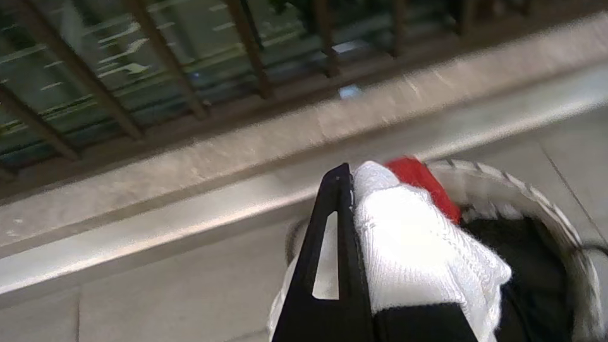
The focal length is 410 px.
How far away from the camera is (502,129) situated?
929mm

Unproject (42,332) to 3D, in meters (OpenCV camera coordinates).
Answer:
(-0.631, 0.391, 0.982)

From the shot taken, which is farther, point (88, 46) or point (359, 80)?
point (359, 80)

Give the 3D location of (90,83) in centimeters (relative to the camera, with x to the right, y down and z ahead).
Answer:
(-33.1, -13.6, 65.4)

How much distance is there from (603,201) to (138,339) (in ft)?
3.617

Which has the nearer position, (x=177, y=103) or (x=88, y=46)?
(x=88, y=46)

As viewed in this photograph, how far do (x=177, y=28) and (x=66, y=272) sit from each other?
26.24 inches

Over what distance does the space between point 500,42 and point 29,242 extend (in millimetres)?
994

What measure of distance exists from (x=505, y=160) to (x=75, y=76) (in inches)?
35.95

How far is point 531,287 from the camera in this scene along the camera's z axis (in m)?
0.518

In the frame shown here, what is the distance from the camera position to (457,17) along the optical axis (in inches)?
30.12

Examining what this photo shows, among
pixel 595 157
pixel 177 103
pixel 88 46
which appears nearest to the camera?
pixel 88 46

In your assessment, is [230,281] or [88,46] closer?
[88,46]

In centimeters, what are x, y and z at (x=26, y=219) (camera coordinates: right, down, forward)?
(-53.9, 9.5, 80.5)

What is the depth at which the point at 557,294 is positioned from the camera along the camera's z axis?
0.505 metres

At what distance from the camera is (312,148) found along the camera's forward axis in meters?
0.780

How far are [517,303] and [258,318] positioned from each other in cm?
56.3

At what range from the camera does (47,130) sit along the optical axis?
0.717m

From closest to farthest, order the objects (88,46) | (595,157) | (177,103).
(88,46)
(177,103)
(595,157)

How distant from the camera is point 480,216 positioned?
2.033 feet

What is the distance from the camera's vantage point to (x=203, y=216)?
931mm

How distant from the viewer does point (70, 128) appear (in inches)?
30.09

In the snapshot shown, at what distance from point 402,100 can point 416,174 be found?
24.7 centimetres
